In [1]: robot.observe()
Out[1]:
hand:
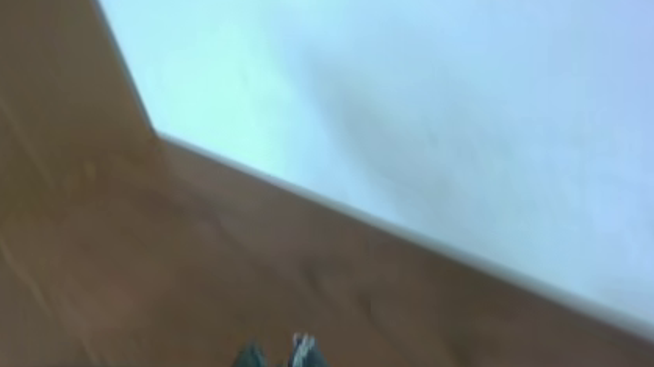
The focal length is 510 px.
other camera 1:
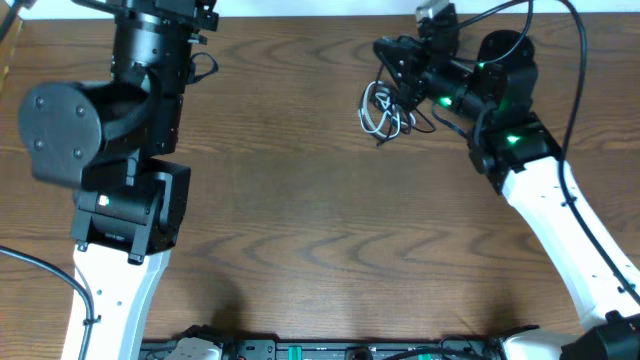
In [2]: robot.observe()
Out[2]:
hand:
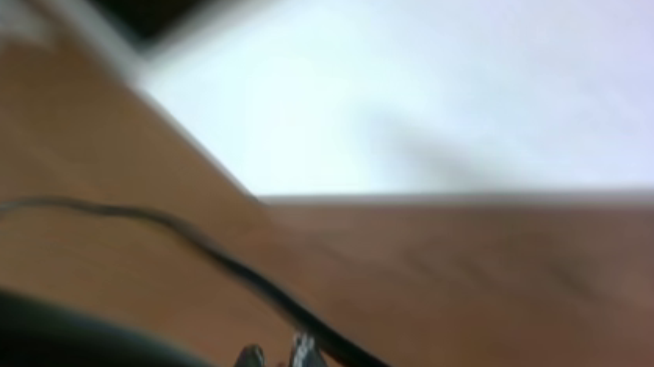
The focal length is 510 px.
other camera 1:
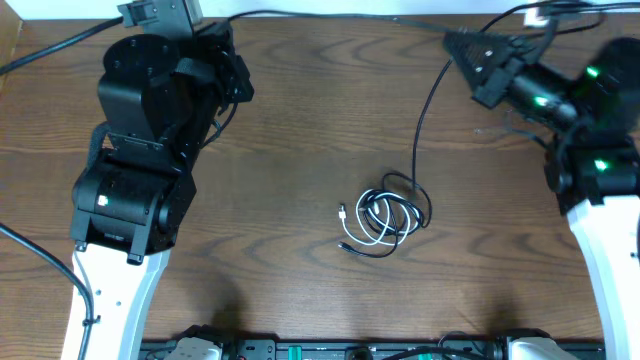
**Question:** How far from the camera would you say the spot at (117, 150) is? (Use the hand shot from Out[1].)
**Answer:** The range from the camera to the spot at (117, 150) is 91.8 cm.

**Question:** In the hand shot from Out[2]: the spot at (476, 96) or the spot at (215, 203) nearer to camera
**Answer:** Of the spot at (476, 96) and the spot at (215, 203), the camera is closer to the spot at (476, 96).

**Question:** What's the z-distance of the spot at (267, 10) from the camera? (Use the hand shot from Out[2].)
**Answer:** The range from the camera to the spot at (267, 10) is 63.5 cm.

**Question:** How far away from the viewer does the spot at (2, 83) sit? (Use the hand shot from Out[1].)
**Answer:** From where the picture was taken, the spot at (2, 83) is about 74.9 cm away.

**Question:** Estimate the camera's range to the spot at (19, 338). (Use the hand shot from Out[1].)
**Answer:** The spot at (19, 338) has a depth from the camera of 59.2 cm.

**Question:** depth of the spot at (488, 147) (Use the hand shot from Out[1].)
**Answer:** From where the picture was taken, the spot at (488, 147) is about 47.4 cm away.

